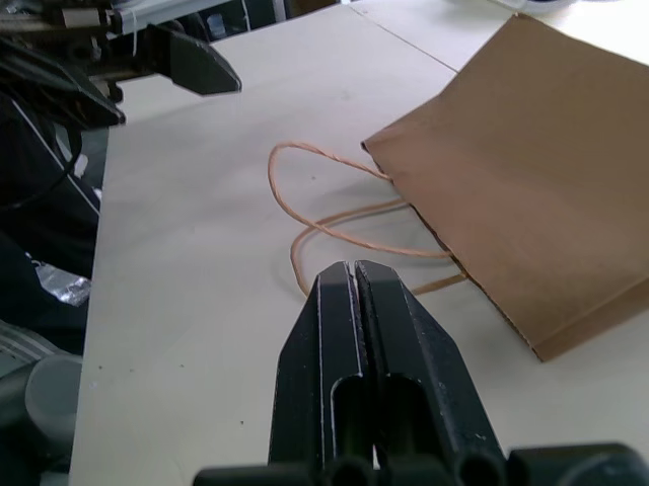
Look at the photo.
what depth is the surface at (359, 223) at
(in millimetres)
Close to 276 millimetres.
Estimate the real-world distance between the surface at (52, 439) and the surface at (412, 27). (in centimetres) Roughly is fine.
Straight line: 59 centimetres.
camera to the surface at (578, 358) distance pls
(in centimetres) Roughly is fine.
Somewhere near 19 centimetres.
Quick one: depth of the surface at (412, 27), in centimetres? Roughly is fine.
About 51 centimetres.
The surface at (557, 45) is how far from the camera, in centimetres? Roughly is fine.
24 centimetres, roughly.
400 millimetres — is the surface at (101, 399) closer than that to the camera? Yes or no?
Yes.
